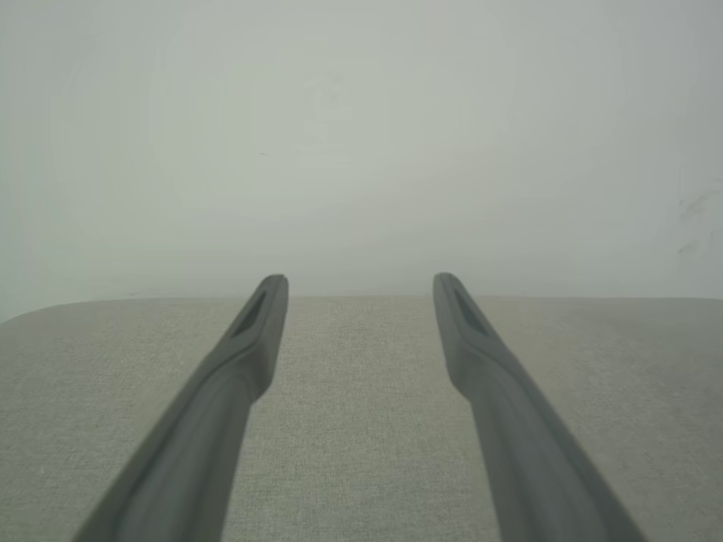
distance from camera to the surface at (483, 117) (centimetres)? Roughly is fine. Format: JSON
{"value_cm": 60}
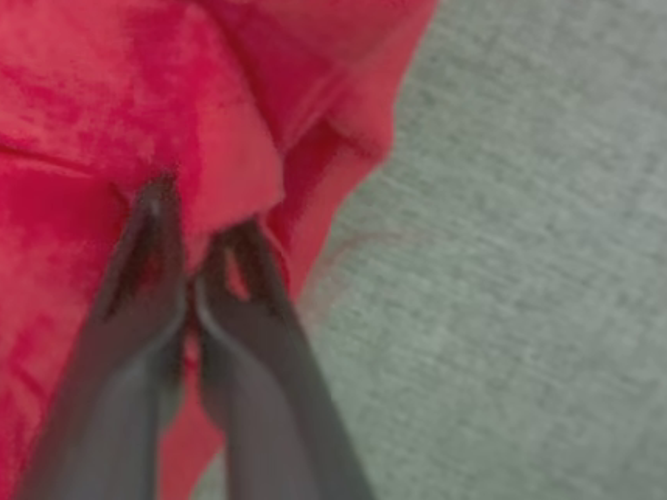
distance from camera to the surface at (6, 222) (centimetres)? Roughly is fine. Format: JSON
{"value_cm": 9}
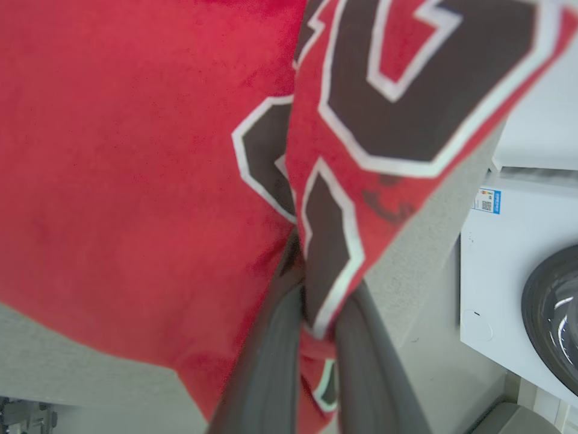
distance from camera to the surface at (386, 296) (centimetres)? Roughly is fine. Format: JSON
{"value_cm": 24}
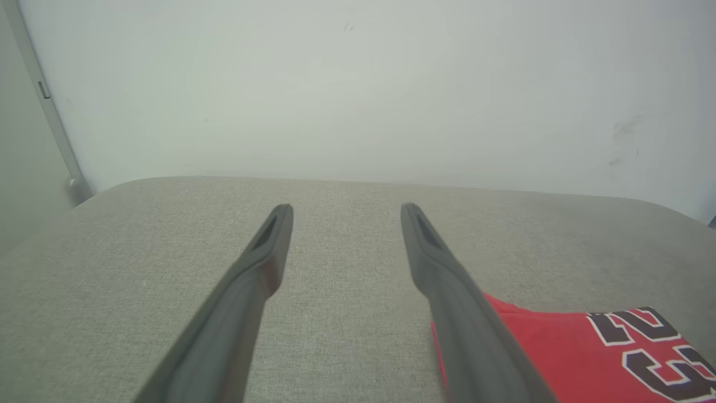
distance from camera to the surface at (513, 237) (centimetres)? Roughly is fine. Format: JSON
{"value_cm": 36}
